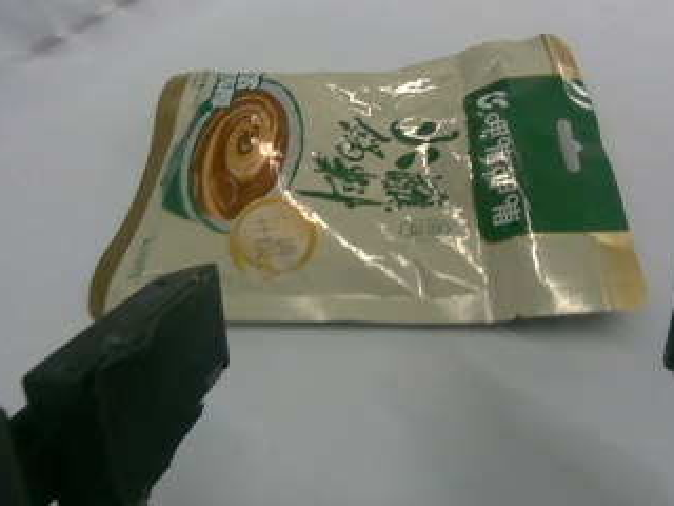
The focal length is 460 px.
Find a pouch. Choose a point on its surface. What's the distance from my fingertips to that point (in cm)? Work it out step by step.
Where the fingertips would meet: at (441, 279), depth ≈ 11.2 cm
Pouch: at (382, 190), depth ≈ 16.7 cm
Ahead = object depth − fingertip depth = 16.7 − 11.2 = 5.5 cm
Right of the fingertips ≈ -1.7 cm
Down from the fingertips ≈ -2.9 cm
Distance = √(ahead² + right² + down²) = √(5.5² + (-1.7)² + (-2.9)²) = 6.4 cm
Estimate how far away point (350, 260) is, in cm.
15.3
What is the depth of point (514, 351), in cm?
14.8
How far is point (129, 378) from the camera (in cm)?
6.1
